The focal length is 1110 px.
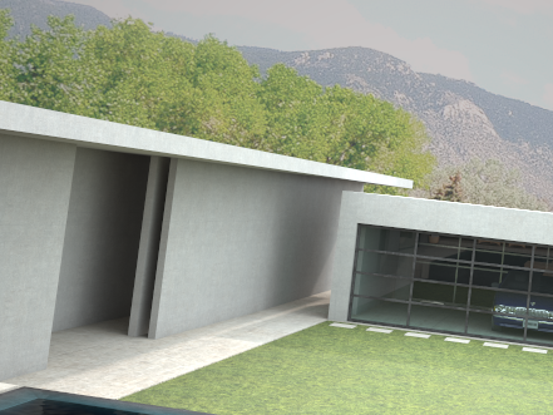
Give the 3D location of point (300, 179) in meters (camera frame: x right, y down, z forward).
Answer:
(0.58, -0.66, 26.52)

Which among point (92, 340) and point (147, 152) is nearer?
point (147, 152)

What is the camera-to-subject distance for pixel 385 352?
1996 centimetres

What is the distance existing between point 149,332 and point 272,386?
3916 mm

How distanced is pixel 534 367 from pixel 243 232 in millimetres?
6482

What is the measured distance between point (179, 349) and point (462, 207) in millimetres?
7927

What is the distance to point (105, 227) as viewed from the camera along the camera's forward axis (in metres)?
20.0

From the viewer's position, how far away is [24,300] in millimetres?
14437

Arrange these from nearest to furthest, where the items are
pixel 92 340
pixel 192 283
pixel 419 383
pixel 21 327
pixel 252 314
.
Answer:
pixel 21 327 → pixel 419 383 → pixel 92 340 → pixel 192 283 → pixel 252 314

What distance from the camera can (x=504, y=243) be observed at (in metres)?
23.3

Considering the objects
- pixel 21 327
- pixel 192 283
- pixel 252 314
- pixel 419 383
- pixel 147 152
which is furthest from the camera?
pixel 252 314

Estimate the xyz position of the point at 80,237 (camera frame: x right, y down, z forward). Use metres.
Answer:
(-3.21, 0.47, 19.13)

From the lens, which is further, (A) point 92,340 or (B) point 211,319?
(B) point 211,319

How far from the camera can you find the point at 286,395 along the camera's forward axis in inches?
590

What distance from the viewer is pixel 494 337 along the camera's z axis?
76.5ft

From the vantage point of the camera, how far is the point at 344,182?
31.2m

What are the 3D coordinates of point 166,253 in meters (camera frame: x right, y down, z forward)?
(-1.79, 0.74, 18.82)

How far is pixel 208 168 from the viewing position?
66.5 feet

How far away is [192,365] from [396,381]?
304 centimetres

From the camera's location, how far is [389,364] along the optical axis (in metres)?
18.6

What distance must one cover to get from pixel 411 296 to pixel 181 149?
10.4 meters

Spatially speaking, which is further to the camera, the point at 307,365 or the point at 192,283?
the point at 192,283

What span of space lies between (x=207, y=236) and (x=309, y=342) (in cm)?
267
